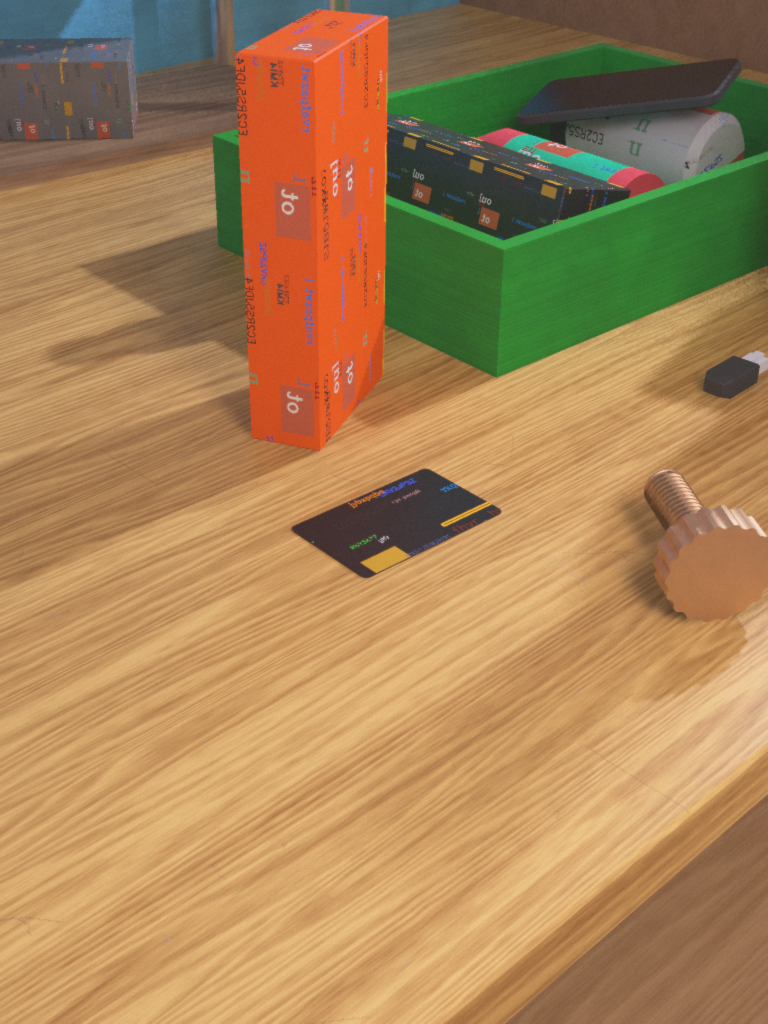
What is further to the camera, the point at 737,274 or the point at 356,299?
the point at 737,274

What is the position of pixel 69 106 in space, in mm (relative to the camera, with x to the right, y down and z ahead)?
(-242, -312, 1096)

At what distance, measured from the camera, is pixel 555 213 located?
0.81m

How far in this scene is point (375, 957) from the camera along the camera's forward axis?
1.459 feet

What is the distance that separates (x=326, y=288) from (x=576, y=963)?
0.80 meters

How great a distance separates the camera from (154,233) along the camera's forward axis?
0.97 metres

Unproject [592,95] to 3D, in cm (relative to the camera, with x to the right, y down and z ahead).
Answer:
(14.7, -29.3, 100.4)

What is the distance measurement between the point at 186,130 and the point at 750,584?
70.8 centimetres

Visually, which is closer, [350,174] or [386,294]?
[350,174]

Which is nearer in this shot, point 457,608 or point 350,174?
point 457,608

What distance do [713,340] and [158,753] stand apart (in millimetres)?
457

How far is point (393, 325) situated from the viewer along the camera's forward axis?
2.764 ft

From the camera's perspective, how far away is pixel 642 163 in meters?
1.01

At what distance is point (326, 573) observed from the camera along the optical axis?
62.5 cm

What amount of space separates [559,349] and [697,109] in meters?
0.28

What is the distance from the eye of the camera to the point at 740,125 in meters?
1.05

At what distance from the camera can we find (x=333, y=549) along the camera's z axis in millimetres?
640
